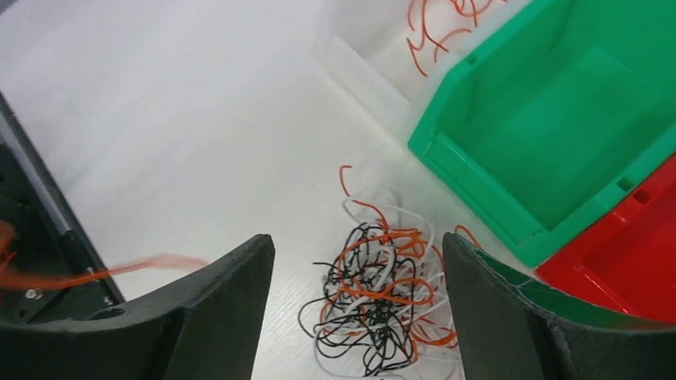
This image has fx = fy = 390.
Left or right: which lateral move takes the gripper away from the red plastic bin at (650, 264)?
left

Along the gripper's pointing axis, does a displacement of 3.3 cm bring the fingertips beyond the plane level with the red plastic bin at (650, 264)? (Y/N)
N

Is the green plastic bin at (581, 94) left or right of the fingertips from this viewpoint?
right

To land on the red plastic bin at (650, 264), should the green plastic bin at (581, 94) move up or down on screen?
down

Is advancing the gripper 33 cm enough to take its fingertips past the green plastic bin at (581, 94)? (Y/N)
Y

